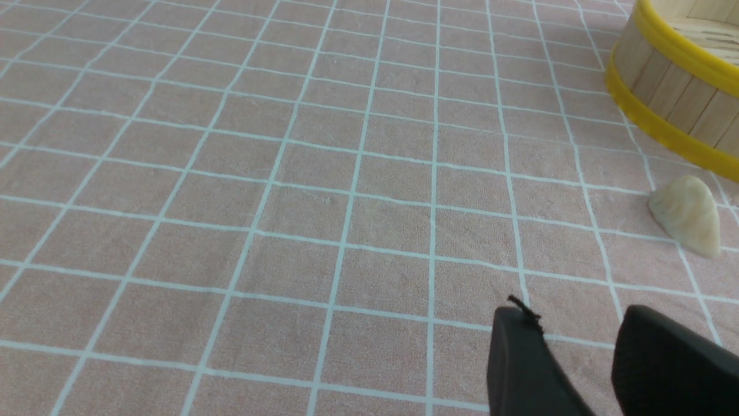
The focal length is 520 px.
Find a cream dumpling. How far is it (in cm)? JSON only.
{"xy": [686, 213], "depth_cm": 31.9}
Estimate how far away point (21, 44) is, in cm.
37.8
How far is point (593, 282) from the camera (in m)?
0.281
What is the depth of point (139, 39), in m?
0.406
